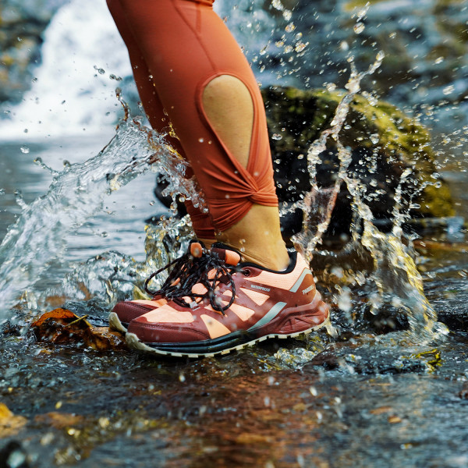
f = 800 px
Taking its longest dimension, the trail shoe located at (229, 307) measures about 26.1 centimetres.
Measured end to end, the rubber outsole located at (216, 343) is approximately 26.9 centimetres.
The trail shoe located at (229, 307) has a depth from the camera of 108.5 centimetres.
The straight-line distance between the trail shoe located at (229, 307) and the rubber outsole located at (216, 343) is 5.8 centimetres.
The estimated depth of the rubber outsole located at (216, 343) from the camera is 105.1 centimetres.
